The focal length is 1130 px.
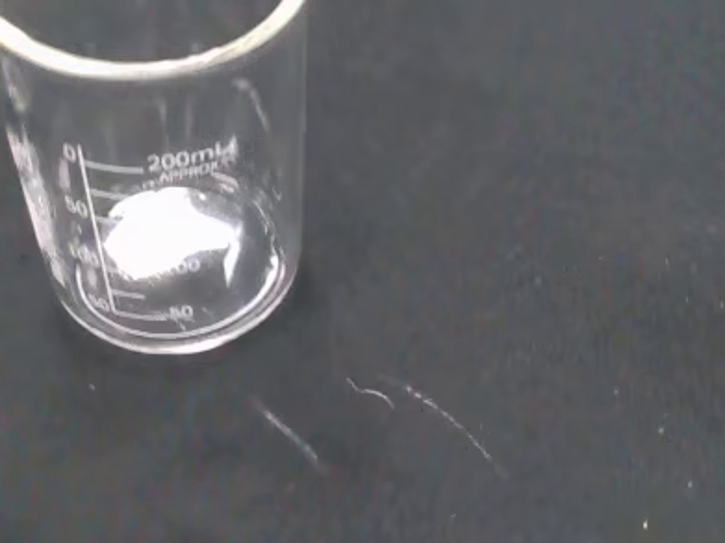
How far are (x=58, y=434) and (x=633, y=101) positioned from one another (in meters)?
0.19

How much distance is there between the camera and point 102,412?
0.885 feet

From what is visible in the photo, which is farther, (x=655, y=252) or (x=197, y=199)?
(x=655, y=252)

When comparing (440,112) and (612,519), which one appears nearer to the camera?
(612,519)

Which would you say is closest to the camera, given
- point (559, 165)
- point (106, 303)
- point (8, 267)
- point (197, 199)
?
point (197, 199)

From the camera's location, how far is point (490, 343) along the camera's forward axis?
285mm

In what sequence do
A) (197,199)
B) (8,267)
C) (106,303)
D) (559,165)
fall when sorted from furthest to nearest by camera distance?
(559,165)
(8,267)
(106,303)
(197,199)

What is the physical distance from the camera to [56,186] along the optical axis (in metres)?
0.24

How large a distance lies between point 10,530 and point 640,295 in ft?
0.54

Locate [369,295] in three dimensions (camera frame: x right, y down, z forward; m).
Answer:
(0.002, 0.006, 0.292)

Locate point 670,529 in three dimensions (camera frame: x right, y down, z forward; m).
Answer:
(0.070, 0.058, 0.259)

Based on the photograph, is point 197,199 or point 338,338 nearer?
point 197,199

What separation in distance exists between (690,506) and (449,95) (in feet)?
0.45

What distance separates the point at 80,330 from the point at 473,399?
9.8 cm

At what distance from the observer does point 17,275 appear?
291 mm

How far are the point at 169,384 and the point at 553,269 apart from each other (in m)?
0.10

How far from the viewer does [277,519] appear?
0.26m

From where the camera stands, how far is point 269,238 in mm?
267

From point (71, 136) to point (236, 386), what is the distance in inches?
3.18

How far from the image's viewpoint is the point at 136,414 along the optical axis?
270 mm

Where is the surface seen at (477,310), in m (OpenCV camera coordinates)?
(0.030, 0.010, 0.291)

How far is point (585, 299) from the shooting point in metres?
0.29

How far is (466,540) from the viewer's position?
0.26 m
